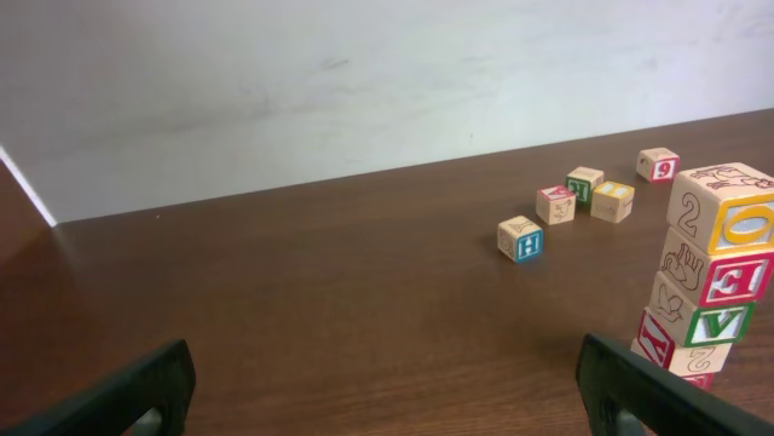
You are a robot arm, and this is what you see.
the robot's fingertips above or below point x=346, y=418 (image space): above
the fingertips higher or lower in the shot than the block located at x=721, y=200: lower
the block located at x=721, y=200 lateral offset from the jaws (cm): right by 14.3
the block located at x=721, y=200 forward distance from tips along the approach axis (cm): 8.2
